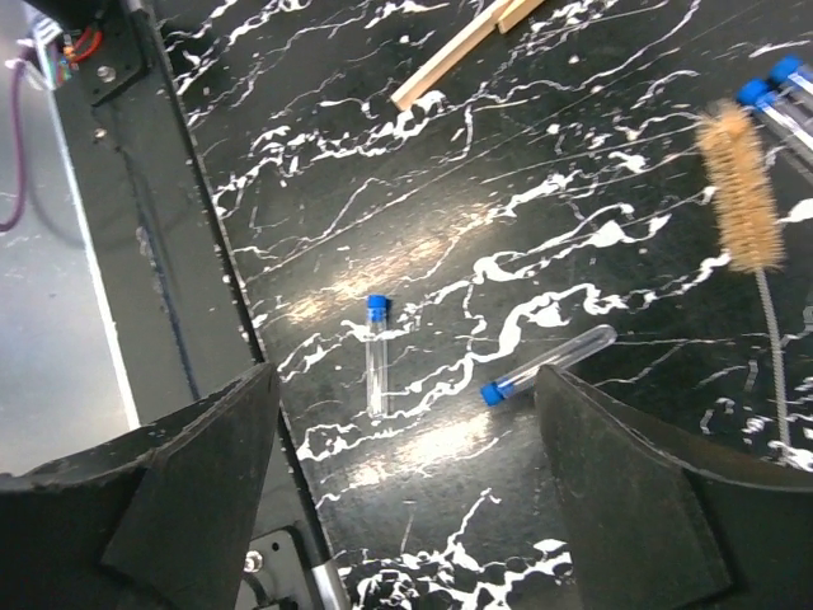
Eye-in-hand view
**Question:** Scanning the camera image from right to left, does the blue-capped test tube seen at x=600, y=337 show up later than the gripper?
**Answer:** no

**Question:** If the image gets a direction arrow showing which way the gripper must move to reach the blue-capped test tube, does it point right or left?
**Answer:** right

